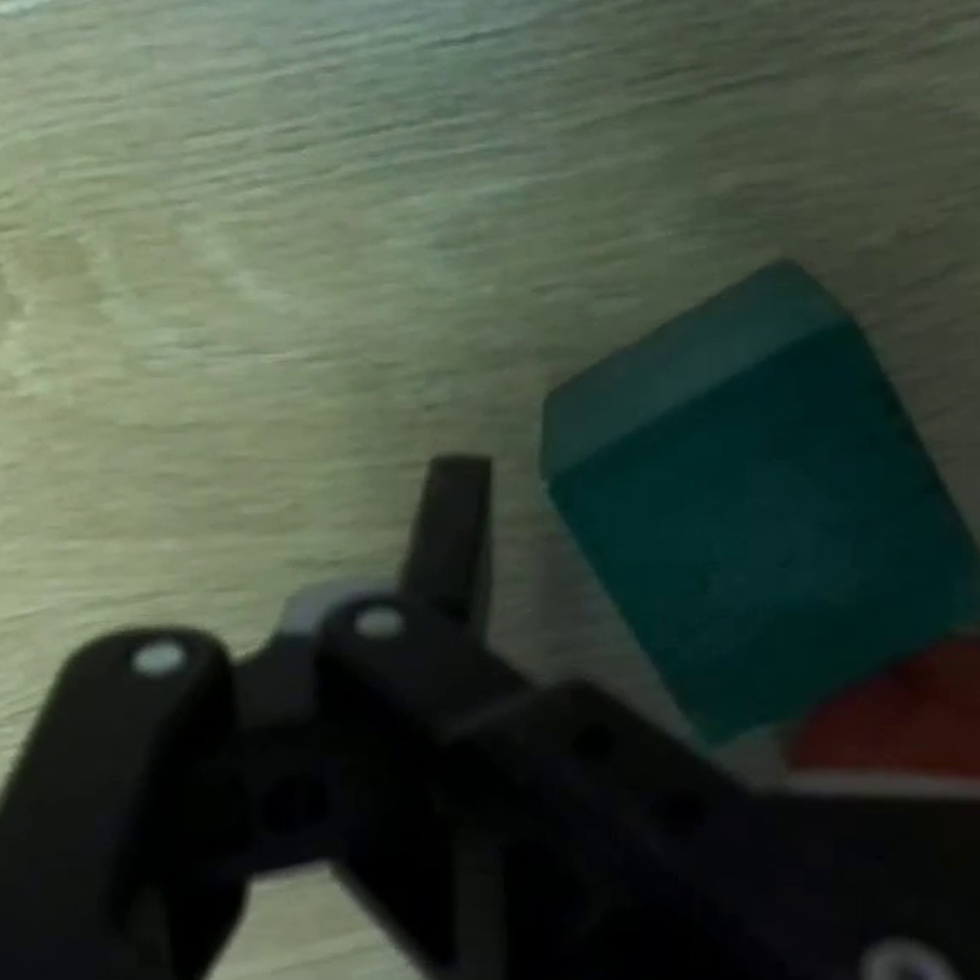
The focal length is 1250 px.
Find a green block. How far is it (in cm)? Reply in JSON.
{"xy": [757, 512], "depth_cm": 17.3}
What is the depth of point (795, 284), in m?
0.199
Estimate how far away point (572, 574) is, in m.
0.230
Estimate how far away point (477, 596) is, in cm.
13.4
